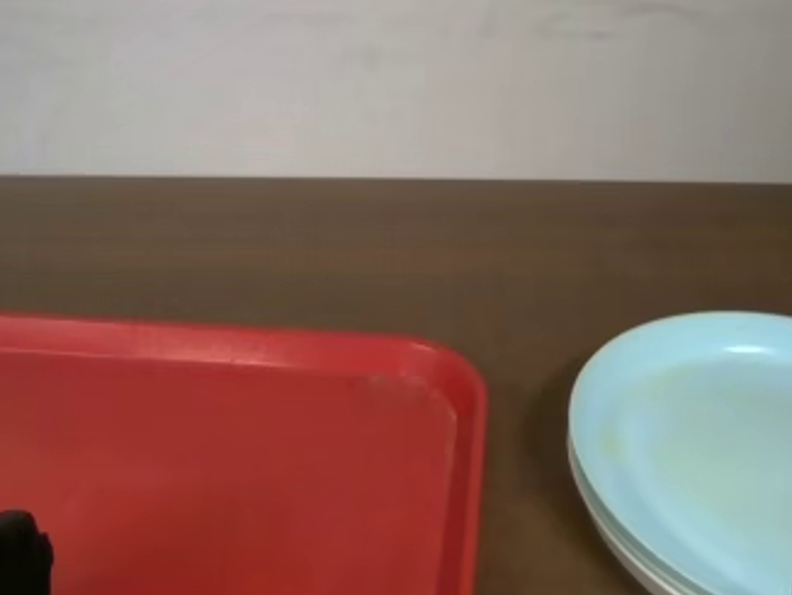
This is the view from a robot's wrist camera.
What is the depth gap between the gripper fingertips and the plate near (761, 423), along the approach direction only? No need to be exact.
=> 22 cm
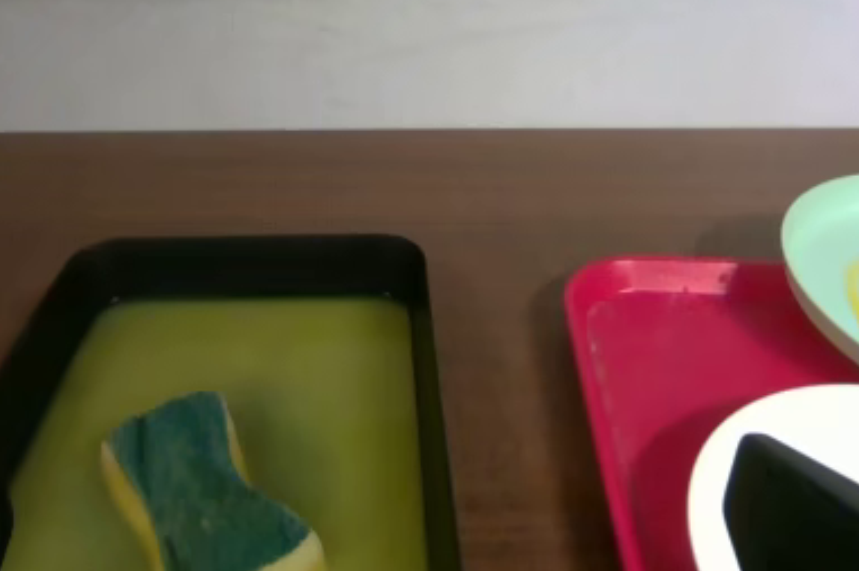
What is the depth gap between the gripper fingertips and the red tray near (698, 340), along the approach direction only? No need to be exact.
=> 24 cm
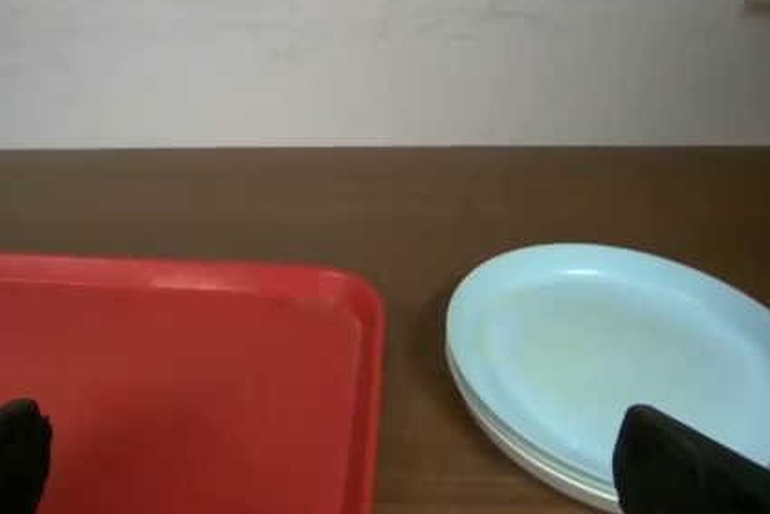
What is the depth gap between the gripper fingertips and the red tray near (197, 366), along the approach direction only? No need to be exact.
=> 21 cm
